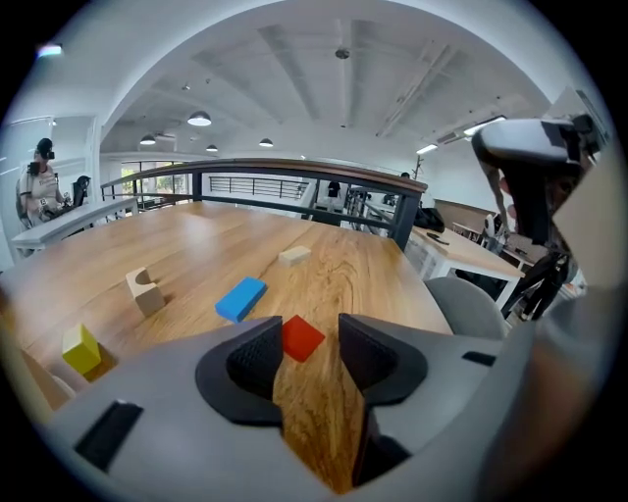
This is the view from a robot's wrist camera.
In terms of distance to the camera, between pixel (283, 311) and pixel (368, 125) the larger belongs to pixel (368, 125).
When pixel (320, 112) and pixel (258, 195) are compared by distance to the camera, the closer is pixel (320, 112).
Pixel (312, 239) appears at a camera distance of 37.6 centimeters.
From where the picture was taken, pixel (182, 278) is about 17.0 centimeters away.
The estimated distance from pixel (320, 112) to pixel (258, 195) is 425.7 centimeters.
